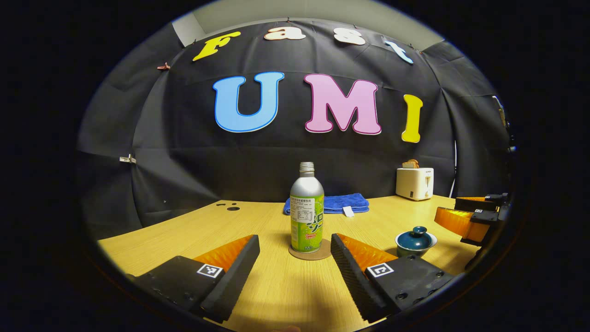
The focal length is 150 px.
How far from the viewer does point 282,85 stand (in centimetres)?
57.3

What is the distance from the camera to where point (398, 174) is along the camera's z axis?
2.118 ft

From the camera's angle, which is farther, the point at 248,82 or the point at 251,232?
the point at 248,82

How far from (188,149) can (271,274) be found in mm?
737

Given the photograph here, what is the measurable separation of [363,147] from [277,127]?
409 mm

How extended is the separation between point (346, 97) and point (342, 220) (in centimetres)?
59.6

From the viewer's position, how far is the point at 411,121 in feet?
1.94

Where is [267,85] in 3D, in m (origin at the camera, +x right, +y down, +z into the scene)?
(-0.122, -0.436, 0.568)

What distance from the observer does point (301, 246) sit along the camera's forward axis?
0.846 feet

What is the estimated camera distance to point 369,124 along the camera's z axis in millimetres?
603

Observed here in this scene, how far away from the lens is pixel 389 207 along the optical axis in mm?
500

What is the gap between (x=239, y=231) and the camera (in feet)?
1.22

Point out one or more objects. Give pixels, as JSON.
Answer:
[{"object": "water bottle", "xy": [307, 212]}, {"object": "knob", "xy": [419, 230]}]

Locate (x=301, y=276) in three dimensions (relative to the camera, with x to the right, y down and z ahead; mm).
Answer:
(12, 205, 182)

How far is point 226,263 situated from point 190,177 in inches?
29.35

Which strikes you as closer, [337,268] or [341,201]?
[337,268]

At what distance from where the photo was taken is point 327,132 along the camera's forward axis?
61.7cm

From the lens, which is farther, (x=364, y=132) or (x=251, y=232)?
(x=364, y=132)
